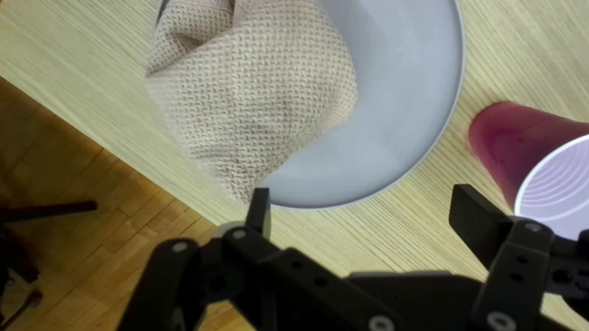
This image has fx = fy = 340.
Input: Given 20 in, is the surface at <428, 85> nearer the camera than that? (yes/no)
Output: Yes.
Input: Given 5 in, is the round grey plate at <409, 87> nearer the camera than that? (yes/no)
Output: No.
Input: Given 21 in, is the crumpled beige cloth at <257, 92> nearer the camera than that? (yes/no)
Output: Yes.
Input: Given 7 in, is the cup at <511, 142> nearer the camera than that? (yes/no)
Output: No.
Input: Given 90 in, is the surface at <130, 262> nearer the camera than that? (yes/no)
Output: Yes.
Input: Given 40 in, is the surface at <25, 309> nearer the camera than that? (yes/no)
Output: No.
